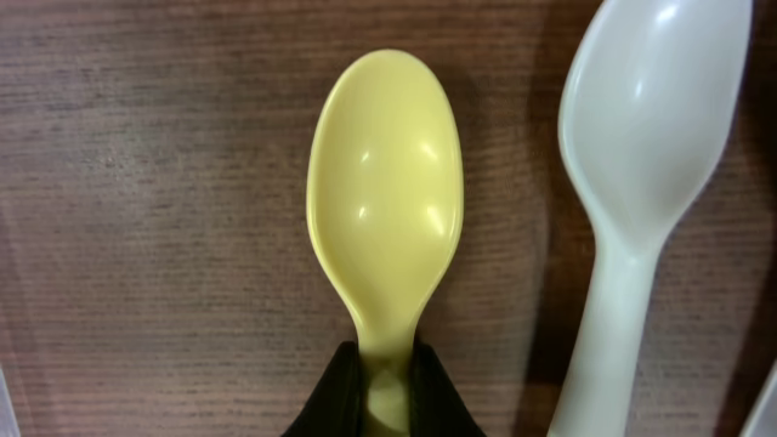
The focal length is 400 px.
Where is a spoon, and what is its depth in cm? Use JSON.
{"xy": [384, 171], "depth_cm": 8.2}
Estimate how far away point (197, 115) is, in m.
0.091
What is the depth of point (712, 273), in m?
0.091
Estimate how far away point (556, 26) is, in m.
0.083
